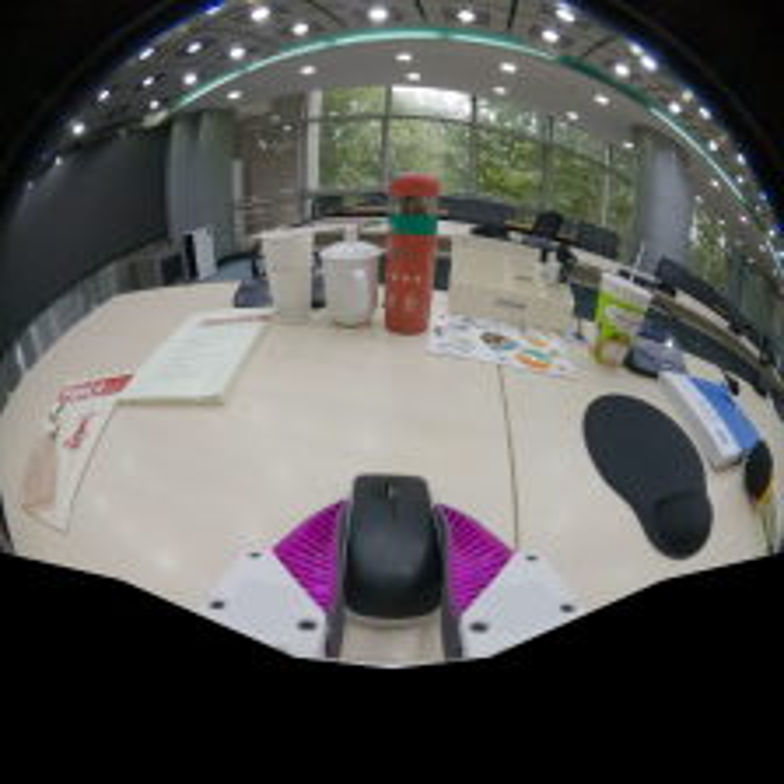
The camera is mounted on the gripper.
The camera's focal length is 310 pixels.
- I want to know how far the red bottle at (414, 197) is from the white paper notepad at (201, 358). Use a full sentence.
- The segment joining the red bottle at (414, 197) and the white paper notepad at (201, 358) has a length of 33.8cm.
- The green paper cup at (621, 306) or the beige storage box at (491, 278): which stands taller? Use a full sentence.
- The one that's taller is the green paper cup.
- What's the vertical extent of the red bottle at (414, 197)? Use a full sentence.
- The red bottle at (414, 197) stands 21.0cm high.
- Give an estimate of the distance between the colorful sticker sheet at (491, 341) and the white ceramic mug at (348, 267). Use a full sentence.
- The colorful sticker sheet at (491, 341) and the white ceramic mug at (348, 267) are 22.4cm apart.
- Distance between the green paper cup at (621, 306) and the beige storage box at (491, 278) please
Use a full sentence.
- The direct distance between the green paper cup at (621, 306) and the beige storage box at (491, 278) works out to 23.1cm.
